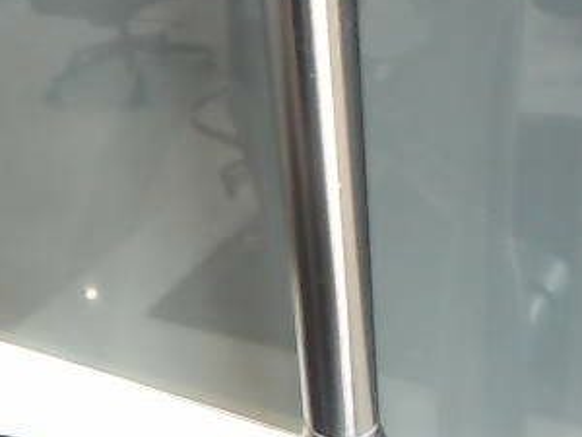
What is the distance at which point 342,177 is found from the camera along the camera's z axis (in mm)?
248

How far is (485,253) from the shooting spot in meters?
0.310

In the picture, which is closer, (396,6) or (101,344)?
(396,6)

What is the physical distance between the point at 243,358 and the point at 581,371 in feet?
0.458

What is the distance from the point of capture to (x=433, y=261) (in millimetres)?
320

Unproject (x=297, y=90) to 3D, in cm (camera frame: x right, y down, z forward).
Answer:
(0.2, -3.4, 23.8)

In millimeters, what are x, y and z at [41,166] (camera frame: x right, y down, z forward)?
(-111, -24, 387)

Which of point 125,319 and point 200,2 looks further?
point 125,319

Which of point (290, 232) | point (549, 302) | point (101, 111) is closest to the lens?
point (290, 232)

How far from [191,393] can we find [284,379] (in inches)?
2.34

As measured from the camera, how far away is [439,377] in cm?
34.3

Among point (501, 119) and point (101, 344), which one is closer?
point (501, 119)

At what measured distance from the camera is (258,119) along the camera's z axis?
0.321 meters

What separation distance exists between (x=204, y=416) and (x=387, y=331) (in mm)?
119

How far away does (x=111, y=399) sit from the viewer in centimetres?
43.5

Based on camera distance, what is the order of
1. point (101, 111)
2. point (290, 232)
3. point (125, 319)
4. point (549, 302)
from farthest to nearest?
1. point (125, 319)
2. point (101, 111)
3. point (549, 302)
4. point (290, 232)

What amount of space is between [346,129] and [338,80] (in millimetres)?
14

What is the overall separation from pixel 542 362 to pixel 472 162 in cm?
7.9

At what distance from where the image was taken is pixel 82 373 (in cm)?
45.2

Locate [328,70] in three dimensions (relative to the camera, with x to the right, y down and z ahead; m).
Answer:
(0.010, -0.039, 0.235)

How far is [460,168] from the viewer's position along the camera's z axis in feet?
0.982

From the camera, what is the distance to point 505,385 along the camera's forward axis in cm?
33.3

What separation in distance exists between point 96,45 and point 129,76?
0.058ft
